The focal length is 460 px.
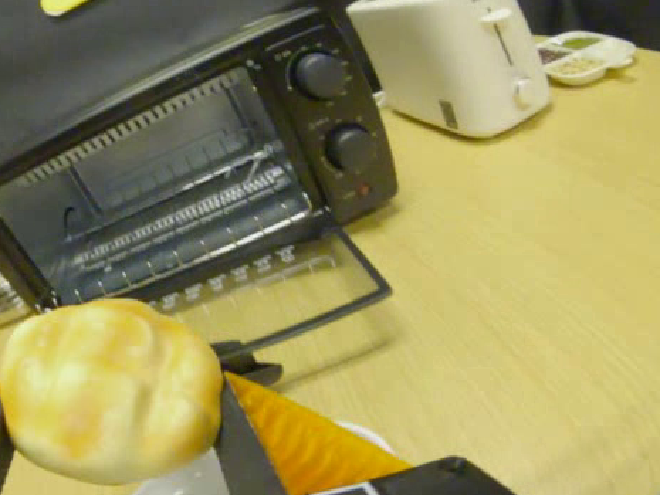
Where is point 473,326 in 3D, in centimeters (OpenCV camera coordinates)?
(9.0, 5.2, 26.6)

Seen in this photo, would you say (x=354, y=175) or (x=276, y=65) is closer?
(x=276, y=65)

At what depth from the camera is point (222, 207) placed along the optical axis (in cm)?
41.8

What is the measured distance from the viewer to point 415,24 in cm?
37.7

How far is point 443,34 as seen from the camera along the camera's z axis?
365 millimetres

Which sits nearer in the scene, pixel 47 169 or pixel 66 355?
pixel 66 355

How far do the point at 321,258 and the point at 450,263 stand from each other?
0.349 feet

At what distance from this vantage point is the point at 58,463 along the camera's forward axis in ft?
0.314

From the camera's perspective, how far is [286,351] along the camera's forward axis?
0.298 meters

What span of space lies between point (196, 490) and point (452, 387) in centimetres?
14.4

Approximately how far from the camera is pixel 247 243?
363 mm

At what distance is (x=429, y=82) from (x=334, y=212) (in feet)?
0.641

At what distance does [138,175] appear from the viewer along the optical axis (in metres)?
0.512

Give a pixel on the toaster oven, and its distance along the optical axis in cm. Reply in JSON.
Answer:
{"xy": [190, 170], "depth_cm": 52.3}

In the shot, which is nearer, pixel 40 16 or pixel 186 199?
pixel 186 199

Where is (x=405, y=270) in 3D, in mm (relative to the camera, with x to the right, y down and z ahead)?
(55, 18, 332)

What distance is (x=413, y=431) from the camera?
21.8 centimetres

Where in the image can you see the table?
(585, 254)

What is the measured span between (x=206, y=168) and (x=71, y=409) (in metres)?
0.452
